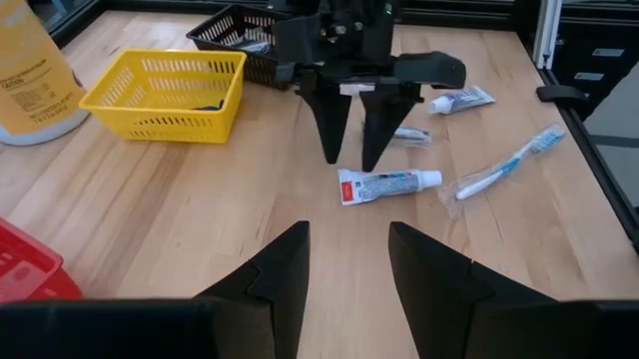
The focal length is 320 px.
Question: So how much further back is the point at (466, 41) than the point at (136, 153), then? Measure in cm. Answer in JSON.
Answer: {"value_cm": 15.4}

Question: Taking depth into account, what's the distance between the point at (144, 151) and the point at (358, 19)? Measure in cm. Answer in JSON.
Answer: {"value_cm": 27.2}

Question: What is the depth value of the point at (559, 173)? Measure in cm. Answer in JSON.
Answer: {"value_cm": 34.4}

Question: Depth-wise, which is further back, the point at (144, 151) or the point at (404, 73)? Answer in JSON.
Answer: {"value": "point at (144, 151)"}

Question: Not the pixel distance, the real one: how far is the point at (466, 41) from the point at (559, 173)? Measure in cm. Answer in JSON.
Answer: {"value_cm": 27.6}

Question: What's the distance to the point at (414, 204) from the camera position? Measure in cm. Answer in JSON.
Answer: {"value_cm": 31.8}

